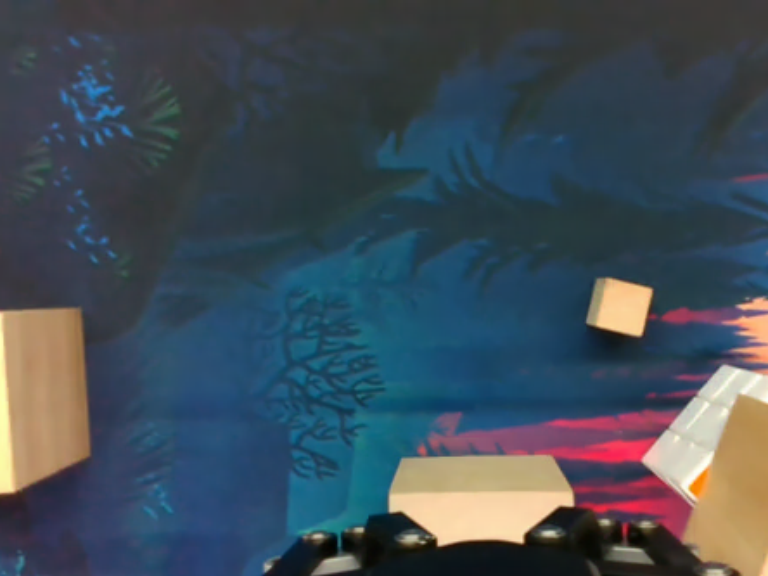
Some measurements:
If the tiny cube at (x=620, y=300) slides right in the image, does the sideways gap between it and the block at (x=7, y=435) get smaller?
no
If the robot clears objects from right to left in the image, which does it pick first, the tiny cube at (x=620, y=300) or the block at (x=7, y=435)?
the tiny cube
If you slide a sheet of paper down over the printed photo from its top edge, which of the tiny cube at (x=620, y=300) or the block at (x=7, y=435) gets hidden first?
the tiny cube
